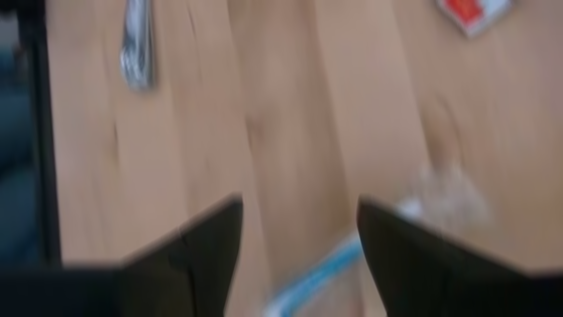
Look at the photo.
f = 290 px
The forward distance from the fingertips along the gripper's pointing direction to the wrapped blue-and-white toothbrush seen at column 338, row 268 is 2.0 centimeters.
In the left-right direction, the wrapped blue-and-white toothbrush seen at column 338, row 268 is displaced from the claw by 2.0 centimeters to the right.
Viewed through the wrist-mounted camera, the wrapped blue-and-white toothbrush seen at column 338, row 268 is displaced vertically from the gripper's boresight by 4.6 centimeters down.
